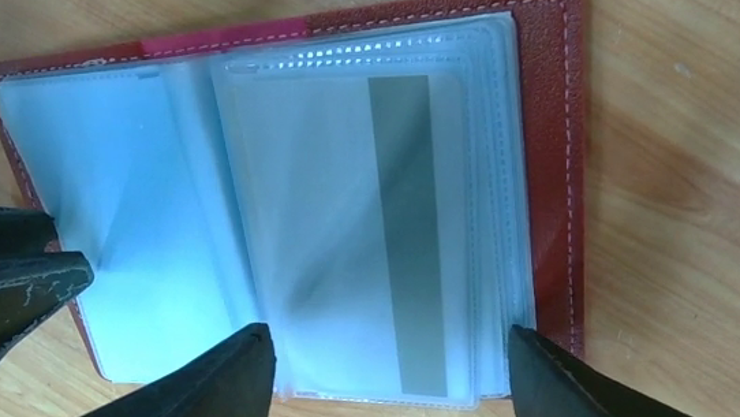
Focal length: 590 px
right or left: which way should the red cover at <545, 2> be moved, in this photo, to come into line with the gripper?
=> left
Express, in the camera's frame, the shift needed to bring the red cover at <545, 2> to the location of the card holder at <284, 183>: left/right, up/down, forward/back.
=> 2.3 inches left / 1.3 inches down / 1.0 inches forward
